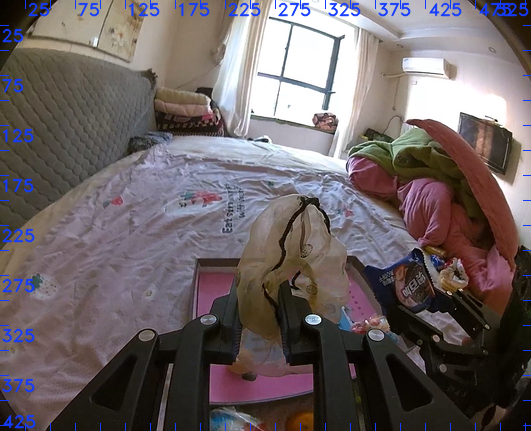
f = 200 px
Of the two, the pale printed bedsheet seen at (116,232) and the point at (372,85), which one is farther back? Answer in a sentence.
As for the pale printed bedsheet seen at (116,232) and the point at (372,85), the farther away is the point at (372,85).

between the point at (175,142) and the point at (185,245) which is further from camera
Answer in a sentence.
Between the point at (175,142) and the point at (185,245), the one lying at greater depth is the point at (175,142).

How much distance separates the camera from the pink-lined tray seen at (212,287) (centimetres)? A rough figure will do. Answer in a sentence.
The camera is separated from the pink-lined tray seen at (212,287) by 30 cm.

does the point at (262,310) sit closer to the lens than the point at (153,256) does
Yep.

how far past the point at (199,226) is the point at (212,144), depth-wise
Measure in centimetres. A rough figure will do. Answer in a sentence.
The camera's distance to the point at (212,144) is greater than its distance to the point at (199,226) by 83 cm.

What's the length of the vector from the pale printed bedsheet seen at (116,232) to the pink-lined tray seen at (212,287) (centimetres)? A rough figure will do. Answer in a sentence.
The pink-lined tray seen at (212,287) lies at a distance from the pale printed bedsheet seen at (116,232) of about 25 cm.

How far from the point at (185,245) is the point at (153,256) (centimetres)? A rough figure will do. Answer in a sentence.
The real-world distance between the point at (153,256) and the point at (185,245) is approximately 7 cm.

